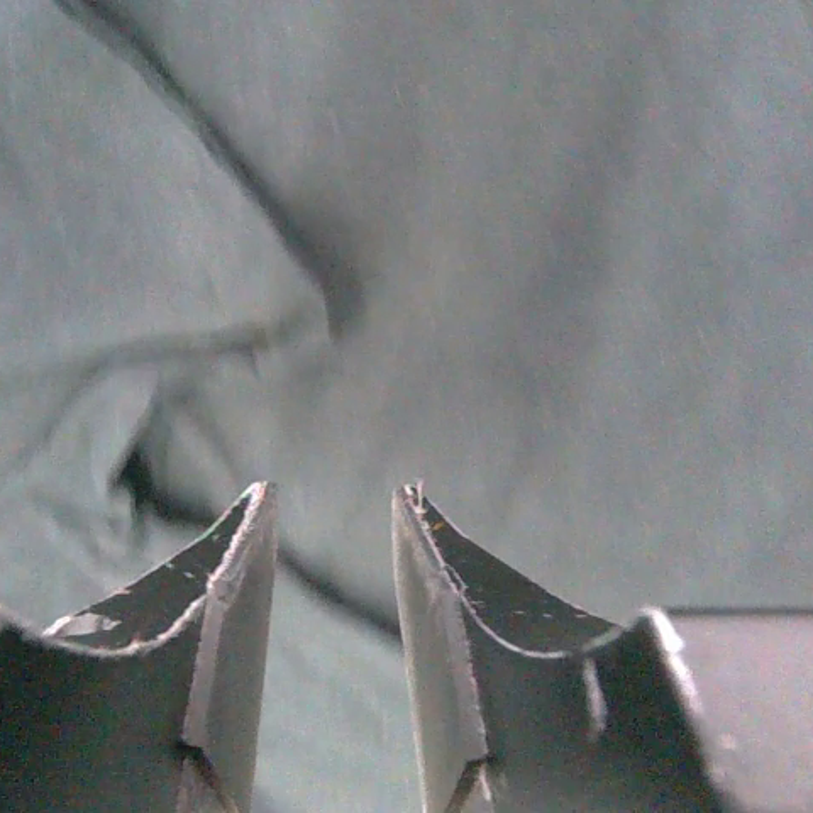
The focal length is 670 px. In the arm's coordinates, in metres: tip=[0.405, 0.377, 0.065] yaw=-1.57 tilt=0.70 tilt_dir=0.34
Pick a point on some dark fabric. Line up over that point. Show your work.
Dark fabric: at (139, 261)
Going straight down, the gripper lands at: (379, 444)
Gap right in the image ≈ -0.072 m
Gap up in the image ≈ 0.053 m
Image right, in the arm's axes = (cos(yaw), sin(yaw)) = (cos(-1.57), sin(-1.57)) = (0.001, -1.000)
Image up, in the arm's axes = (-sin(yaw), cos(yaw)) = (1.000, 0.001)
Move = gap right · image right + gap up · image up = -0.072 · (0.001, -1.000) + 0.053 · (1.000, 0.001) = (0.053, 0.072) m
Goal = tip + move = (0.405, 0.377) + (0.053, 0.072) = (0.458, 0.449) m
Distance to move = √(0.053² + 0.072²) = 0.089 m
Already lined up (within 0.02 m)? 0.089 ≥ 0.02, so no
